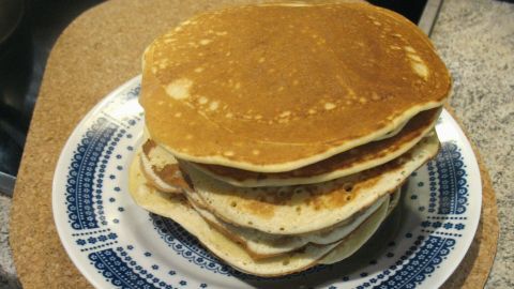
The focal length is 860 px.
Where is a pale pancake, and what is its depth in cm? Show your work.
Location: (229, 246)
Edge pixels: (131, 195), (345, 255)
Span in pixels = √((345 - 131)² + (255 - 195)²) = 222 px
Real span ≈ 12.0 cm
Depth = focal length · real span / span in pixels = 860 · 12.0 / 222 = 46.5 cm
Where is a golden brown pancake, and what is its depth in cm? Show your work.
Location: (306, 197)
Edge pixels: (210, 210), (435, 154)
Span in pixels = √((435 - 210)² + (210 - 154)²) = 232 px
Real span ≈ 11.8 cm
Depth = focal length · real span / span in pixels = 860 · 11.8 / 232 = 43.7 cm
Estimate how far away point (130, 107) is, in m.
0.565
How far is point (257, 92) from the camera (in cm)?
43.9
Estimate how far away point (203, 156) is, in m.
0.415
